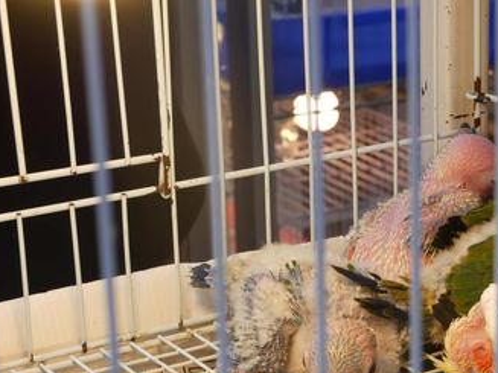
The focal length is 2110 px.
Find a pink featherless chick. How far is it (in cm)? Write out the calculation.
Pixel: (437, 207)
Opposite edges: (360, 267), (492, 146)
Size in the image = √((492 − 360)² + (267 − 146)²) = 179 px
True size ≈ 8.9 cm
Distance = focal length × true size ÷ size in the image = 2110 × 8.9 ÷ 179 = 104.9 cm
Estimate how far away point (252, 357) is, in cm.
96.8
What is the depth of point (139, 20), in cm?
122.0
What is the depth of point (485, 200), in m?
1.060
